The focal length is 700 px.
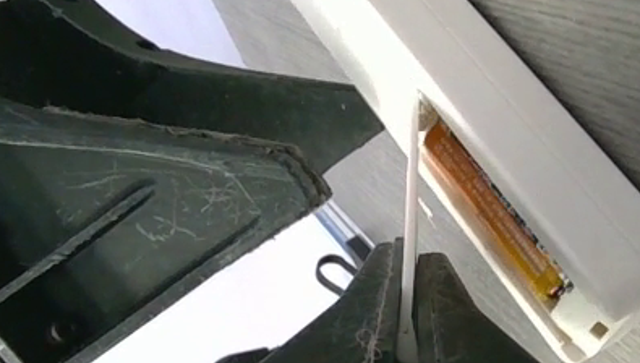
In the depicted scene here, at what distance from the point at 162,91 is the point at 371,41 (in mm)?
88

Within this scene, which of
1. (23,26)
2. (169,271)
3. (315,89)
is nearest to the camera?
(169,271)

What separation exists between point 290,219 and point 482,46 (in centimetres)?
5.6

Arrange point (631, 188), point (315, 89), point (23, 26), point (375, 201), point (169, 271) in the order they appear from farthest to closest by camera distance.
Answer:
point (375, 201) → point (23, 26) → point (315, 89) → point (169, 271) → point (631, 188)

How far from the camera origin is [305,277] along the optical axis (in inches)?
28.54

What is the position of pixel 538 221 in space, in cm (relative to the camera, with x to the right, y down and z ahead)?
(3.7, 0.7, 11.5)

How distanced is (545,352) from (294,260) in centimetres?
49.4

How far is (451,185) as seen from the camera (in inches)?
5.67

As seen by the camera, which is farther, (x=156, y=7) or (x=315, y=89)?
(x=156, y=7)

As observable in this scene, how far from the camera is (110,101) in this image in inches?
8.76

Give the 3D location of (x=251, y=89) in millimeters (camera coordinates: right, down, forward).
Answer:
(-19, -26, 206)

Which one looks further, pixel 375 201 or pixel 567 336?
pixel 375 201

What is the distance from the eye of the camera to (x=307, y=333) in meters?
0.098

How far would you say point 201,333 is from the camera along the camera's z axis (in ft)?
2.312

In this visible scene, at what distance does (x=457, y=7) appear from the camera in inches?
5.43

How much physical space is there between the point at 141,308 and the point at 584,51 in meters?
0.114

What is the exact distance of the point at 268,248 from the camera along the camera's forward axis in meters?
0.696

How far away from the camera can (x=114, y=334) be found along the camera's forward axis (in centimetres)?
17.1

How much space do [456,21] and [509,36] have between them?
0.011m

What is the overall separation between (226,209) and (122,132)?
2.9 cm

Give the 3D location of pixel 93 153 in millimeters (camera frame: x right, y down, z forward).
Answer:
(-50, -6, 166)

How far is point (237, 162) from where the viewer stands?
156mm

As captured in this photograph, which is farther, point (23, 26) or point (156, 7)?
point (156, 7)
